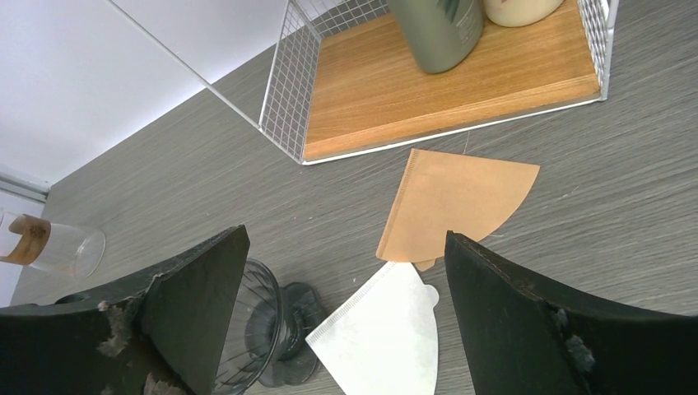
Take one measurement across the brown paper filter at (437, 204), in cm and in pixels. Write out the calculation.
Real size ≈ 9.7 cm
Endpoints: (399, 191), (499, 226)
Apparent size = √((499 − 399)² + (226 − 191)²) = 106 px
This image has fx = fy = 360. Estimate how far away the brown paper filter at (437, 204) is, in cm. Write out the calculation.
Depth = focal length × real size ÷ apparent size = 360 × 9.7 ÷ 106 = 32.9 cm
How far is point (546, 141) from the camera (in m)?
0.296
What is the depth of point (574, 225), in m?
0.262
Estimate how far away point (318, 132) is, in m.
0.417
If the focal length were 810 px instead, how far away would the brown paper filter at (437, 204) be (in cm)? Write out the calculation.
Depth = focal length × real size ÷ apparent size = 810 × 9.7 ÷ 106 = 74.1 cm
